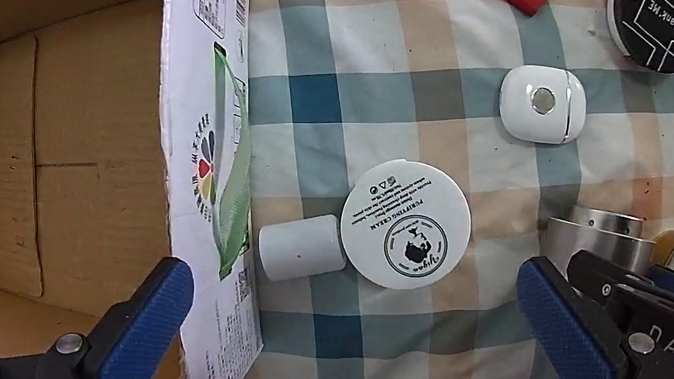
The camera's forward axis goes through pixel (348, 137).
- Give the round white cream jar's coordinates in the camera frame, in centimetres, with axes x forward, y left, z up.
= (19.2, -2.6, -4.0)
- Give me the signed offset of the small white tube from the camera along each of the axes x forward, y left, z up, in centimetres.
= (20.3, 2.8, -5.5)
